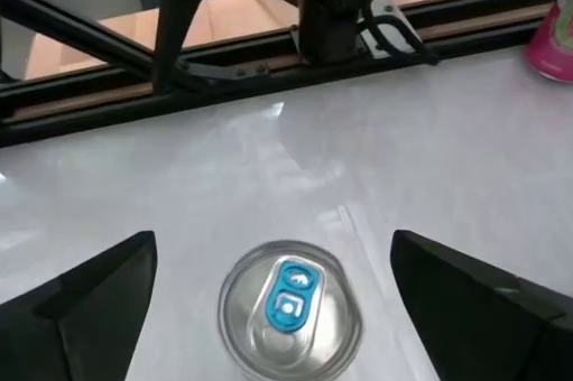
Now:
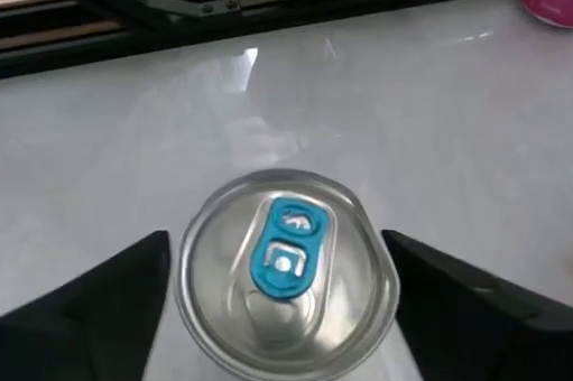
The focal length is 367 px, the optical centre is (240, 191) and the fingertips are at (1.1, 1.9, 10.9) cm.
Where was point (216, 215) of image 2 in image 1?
[243, 272]
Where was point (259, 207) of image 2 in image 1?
[272, 268]
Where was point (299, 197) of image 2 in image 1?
[301, 260]
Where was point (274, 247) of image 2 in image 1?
[281, 296]
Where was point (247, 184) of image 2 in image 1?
[264, 250]
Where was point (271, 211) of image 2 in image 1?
[281, 270]
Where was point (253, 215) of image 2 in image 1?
[268, 273]
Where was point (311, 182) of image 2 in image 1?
[309, 250]
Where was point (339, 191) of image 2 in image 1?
[328, 257]
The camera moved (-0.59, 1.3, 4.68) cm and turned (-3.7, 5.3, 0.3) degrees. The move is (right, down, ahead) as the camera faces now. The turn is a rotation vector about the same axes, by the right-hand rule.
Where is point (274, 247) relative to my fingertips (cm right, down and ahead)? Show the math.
Same point in image 1: (281, 296)
Lens distortion: small
Without the rotation = (281, 296) rotated by (3.7, -5.3, -0.3) degrees = (247, 270)
Shift in x = 247 − 274 = -27 px
Pixels from centre = 247 − 240 = 7 px
Depth = (focal length × move right − pixels from centre × move ahead) / shift = (367 × (-0.59) − 7 × 4.68) / (-27) = (-216.53 − 32.76) / (-27) = -249.29 / (-27) = 9.2 cm
Right of the camera = (x − centre x) × depth / focal length = (274 − 240) × 9.2 / 367 = 0.9 cm
Down from the camera = (y − centre y) × depth / focal length = (247 − 191) × 9.2 / 367 = 1.4 cm
Offset = (right, down, depth) − fingertips = (0.9, 1.4, 9.2) − (1.1, 1.9, 10.9) = (-0.2, -0.5, -1.7) cm
Would closing now pinch that exact spot? yes
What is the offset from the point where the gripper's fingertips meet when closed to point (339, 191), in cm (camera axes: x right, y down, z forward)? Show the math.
Same point in image 1: (328, 257)
Lens distortion: small
Without the rotation = (328, 257) rotated by (3.7, -5.3, -0.3) degrees = (292, 231)
Shift in x = 292 − 339 = -47 px
Pixels from centre = 292 − 240 = 52 px
Depth = (focal length × move right − pixels from centre × move ahead) / shift = (367 × (-0.59) − 52 × 4.68) / (-47) = (-216.53 − 243.36) / (-47) = -459.89 / (-47) = 9.8 cm
Right of the camera = (x − centre x) × depth / focal length = (339 − 240) × 9.8 / 367 = 2.6 cm
Down from the camera = (y − centre y) × depth / focal length = (191 − 191) × 9.8 / 367 = 0.0 cm
Offset = (right, down, depth) − fingertips = (2.6, 0.0, 9.8) − (1.1, 1.9, 10.9) = (1.5, -1.9, -1.1) cm
Would closing now pinch that exact spot? no
